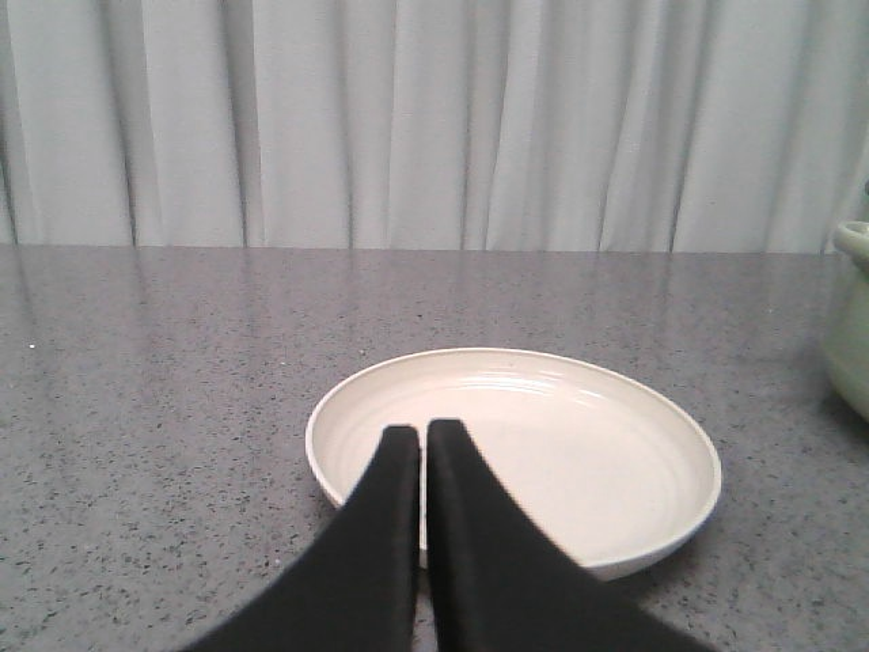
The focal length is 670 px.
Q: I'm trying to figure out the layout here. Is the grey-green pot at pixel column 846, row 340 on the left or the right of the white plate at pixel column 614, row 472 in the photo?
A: Right.
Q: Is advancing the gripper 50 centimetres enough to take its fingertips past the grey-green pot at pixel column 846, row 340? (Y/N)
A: Y.
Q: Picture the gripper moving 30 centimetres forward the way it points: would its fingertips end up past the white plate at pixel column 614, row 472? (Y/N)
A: Y.
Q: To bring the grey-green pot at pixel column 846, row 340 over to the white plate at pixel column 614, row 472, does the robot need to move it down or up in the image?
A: Down.
